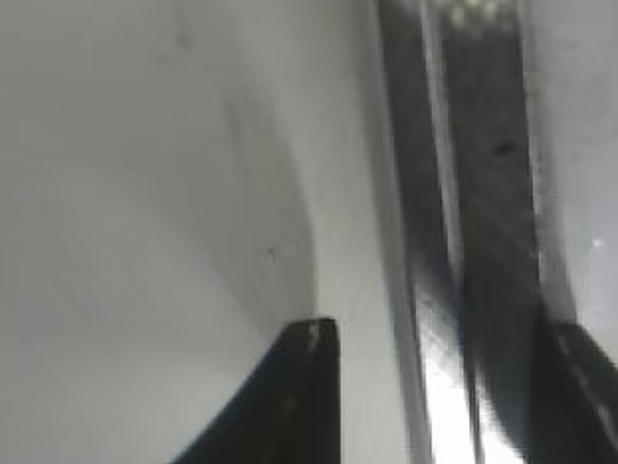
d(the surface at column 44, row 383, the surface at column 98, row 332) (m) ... 0.011
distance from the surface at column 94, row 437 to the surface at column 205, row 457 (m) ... 0.055
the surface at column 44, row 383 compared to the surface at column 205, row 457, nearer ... surface at column 205, row 457
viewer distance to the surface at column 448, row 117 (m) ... 0.120
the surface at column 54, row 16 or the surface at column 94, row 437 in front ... surface at column 54, row 16
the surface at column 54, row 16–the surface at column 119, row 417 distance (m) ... 0.056
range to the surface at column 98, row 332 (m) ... 0.135
